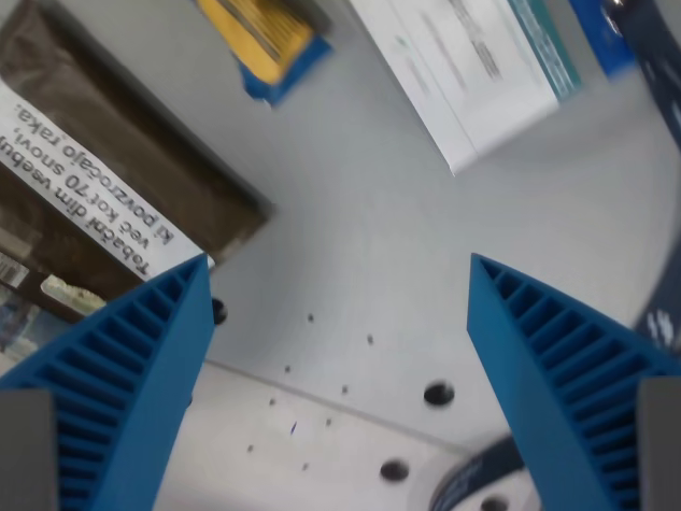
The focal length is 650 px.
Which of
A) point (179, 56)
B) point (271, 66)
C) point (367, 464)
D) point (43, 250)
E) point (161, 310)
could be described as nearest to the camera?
point (161, 310)

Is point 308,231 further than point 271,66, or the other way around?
point 308,231

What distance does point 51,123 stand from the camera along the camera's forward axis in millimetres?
310

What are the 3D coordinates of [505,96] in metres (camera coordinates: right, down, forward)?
(0.078, -0.075, 0.310)

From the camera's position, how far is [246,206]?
0.33 m

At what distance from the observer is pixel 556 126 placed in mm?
317

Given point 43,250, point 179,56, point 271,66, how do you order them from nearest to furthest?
point 271,66
point 179,56
point 43,250

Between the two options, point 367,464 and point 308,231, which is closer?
point 308,231

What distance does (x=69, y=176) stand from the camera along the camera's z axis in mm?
322

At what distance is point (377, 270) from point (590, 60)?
14.4 centimetres

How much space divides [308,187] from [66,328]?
142 mm

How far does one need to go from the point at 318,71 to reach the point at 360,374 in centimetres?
17.0

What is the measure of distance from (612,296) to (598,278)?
1.4 centimetres

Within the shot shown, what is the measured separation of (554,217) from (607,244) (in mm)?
33

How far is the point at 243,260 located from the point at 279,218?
0.03m

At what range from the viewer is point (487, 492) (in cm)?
38.5

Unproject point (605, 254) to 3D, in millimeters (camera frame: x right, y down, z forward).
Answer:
(139, -1, 344)

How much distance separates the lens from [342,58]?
305 millimetres

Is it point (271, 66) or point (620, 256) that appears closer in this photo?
point (271, 66)

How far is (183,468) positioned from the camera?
1.313 feet

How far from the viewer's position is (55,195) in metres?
0.33

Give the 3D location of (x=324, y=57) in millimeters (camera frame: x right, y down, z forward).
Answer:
(-7, -92, 304)

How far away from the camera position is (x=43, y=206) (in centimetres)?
32.5
